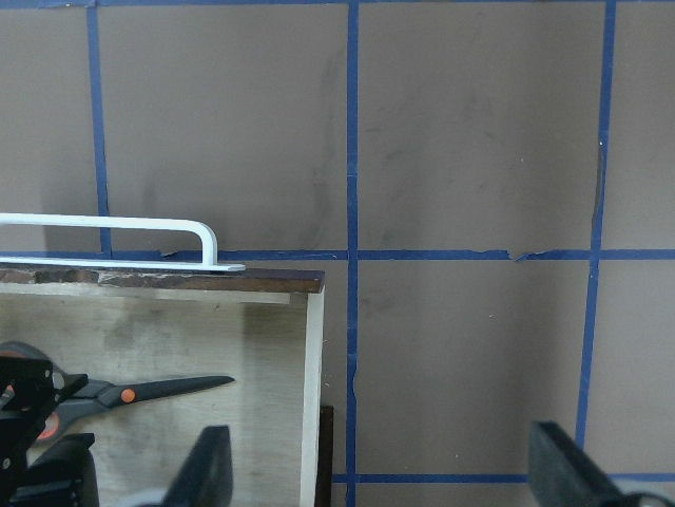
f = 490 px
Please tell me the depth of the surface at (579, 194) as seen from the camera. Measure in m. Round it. About 0.47 meters from the camera.
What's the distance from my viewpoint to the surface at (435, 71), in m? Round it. Maybe 0.46 meters.
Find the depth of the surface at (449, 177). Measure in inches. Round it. The depth is 19 inches.
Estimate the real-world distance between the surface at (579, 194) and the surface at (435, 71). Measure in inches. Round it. I'd say 7 inches.
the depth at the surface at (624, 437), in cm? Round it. It's 50 centimeters away.
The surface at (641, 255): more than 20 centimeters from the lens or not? yes
